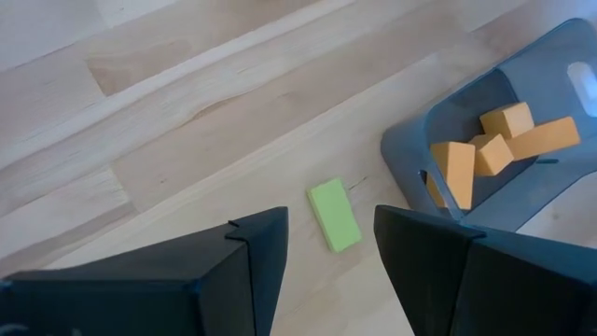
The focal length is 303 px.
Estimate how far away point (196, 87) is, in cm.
25.2
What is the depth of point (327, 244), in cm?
27.9
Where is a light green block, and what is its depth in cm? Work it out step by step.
Position in the image: (333, 217)
Endpoints: (322, 183), (347, 248)
Apparent size = √((347 − 322)² + (248 − 183)²) = 70 px
True size ≈ 6.2 cm
Depth = focal length × true size / apparent size = 303 × 6.2 / 70 = 26.8 cm
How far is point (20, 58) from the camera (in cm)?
21.9
